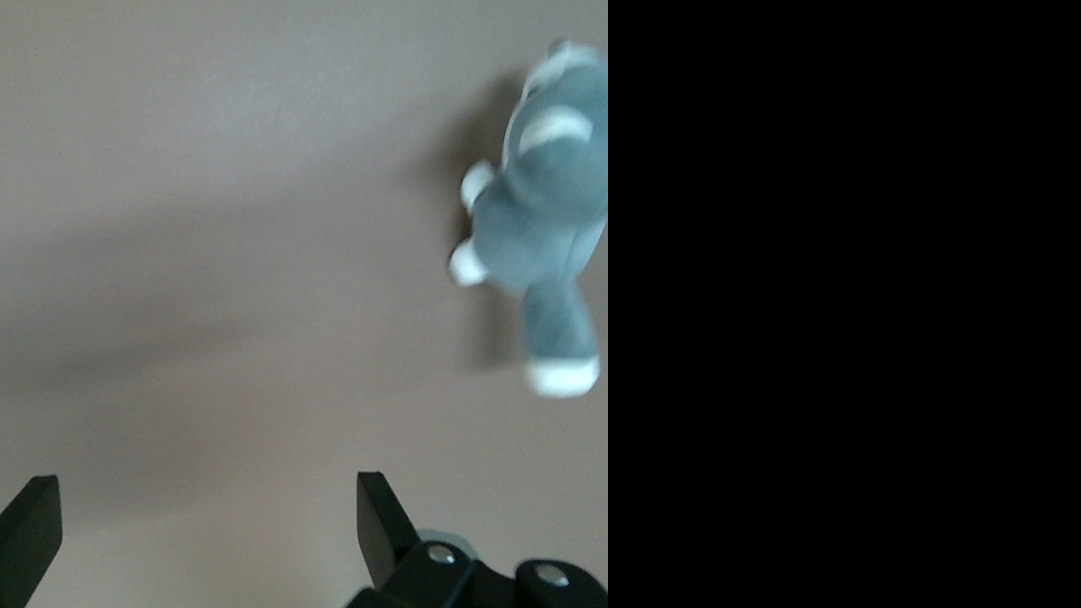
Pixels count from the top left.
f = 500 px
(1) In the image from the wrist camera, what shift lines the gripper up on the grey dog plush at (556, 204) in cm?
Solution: 24.4 cm to the right, 10.4 cm up
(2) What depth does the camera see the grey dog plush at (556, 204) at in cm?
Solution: around 36.7 cm
